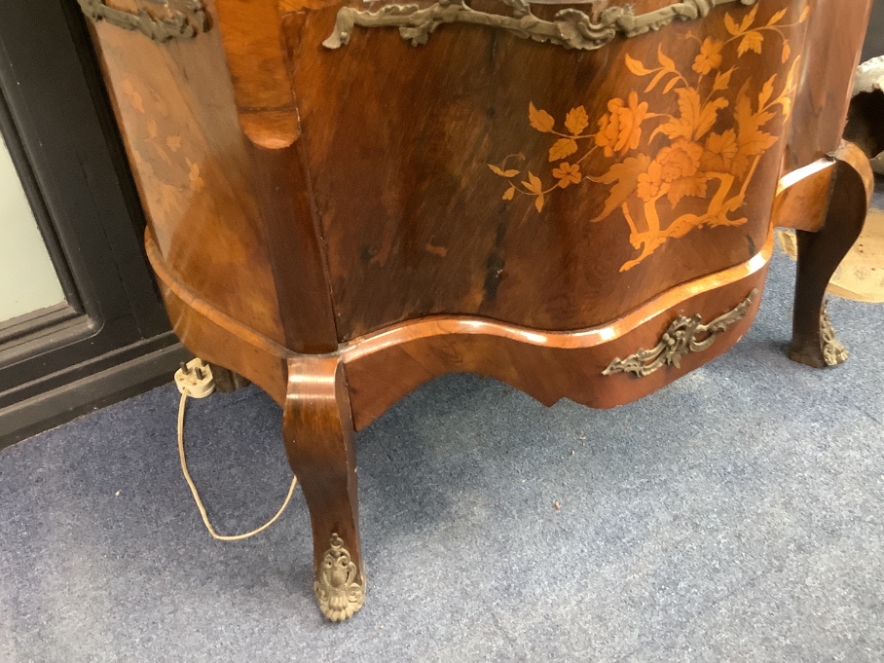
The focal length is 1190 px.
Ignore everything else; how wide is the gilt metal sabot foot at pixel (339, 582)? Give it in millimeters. 56 mm.
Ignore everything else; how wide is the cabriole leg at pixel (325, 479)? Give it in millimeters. 58 mm.
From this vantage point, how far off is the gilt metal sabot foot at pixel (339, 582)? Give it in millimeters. 1338 mm.
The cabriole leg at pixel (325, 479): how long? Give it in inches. 10.7 in.
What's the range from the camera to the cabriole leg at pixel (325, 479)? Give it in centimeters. 124.3 cm.
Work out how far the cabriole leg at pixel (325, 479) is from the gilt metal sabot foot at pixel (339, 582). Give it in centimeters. 16.2 cm.
